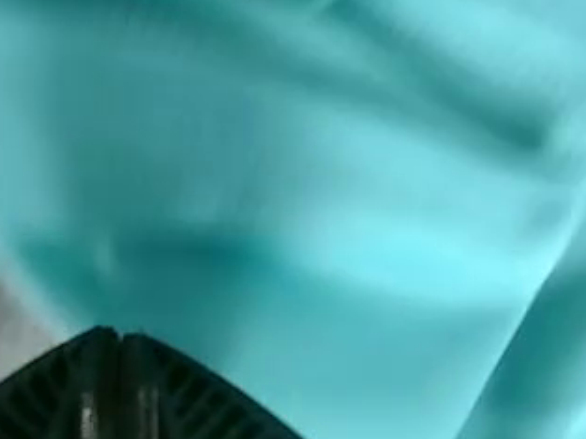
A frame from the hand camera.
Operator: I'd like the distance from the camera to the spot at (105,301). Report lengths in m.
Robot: 0.138 meters
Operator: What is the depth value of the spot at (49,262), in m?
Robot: 0.136 meters
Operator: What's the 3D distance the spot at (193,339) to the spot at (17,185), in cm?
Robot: 3.8 centimeters
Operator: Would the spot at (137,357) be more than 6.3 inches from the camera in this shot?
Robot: Nope
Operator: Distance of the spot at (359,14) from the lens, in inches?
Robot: 5.5 inches
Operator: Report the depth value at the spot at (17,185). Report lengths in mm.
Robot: 133 millimeters
